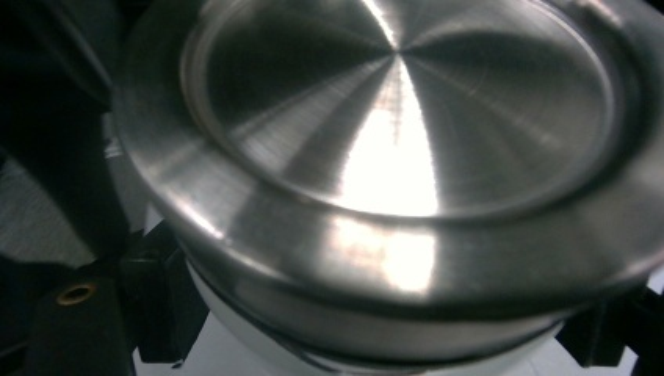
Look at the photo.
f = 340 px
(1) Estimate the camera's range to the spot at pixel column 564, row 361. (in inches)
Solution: 6.8 in or so.
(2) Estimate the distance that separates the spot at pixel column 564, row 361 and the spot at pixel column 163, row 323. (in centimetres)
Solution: Somewhere around 19.3 cm.
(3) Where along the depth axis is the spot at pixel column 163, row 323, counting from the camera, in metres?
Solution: That's 0.076 m.
